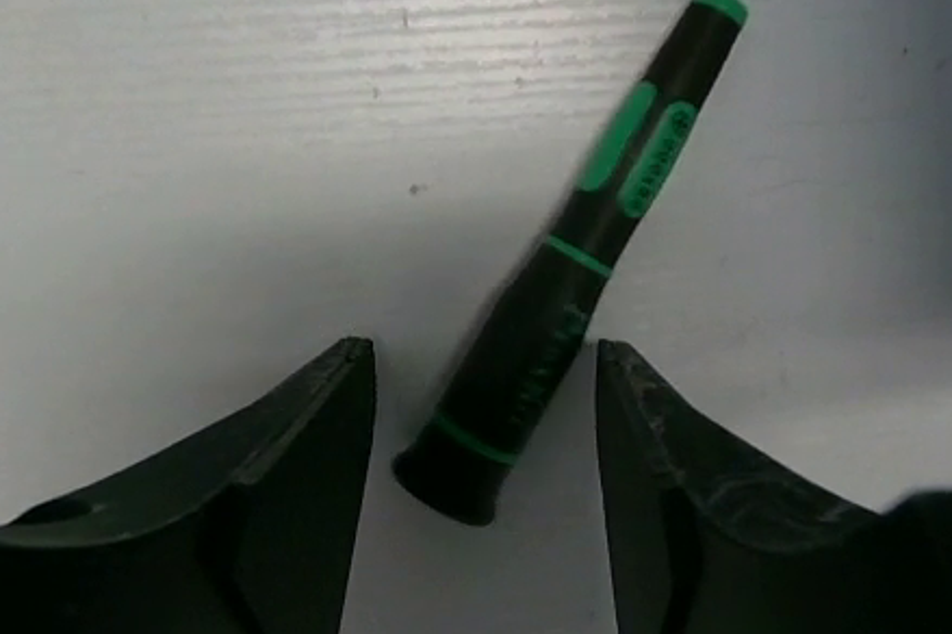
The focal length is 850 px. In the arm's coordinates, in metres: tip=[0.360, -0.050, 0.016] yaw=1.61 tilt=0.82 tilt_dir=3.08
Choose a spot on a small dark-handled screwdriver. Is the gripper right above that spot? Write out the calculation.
Small dark-handled screwdriver: pixel (525, 344)
Going straight down, the gripper lands at: (482, 356)
Error right in the image: about 0.007 m
Error up in the image: about 0.003 m
Image right, in the arm's axes = (cos(yaw), sin(yaw)) = (cos(1.61), sin(1.61)) = (-0.039, 0.999)
Image up, in the arm's axes = (-sin(yaw), cos(yaw)) = (-0.999, -0.039)
Move = error right * image right + error up * image up = 0.007 * (-0.039, 0.999) + 0.003 * (-0.999, -0.039) = (-0.003, 0.007) m
Target = tip + move = (0.360, -0.050) + (-0.003, 0.007) = (0.357, -0.043) m
Length of the move = sqrt((-0.003)^2 + 0.007^2) = 0.008 m
Lined up (within 0.02 m)? 0.008 < 0.02, so yes
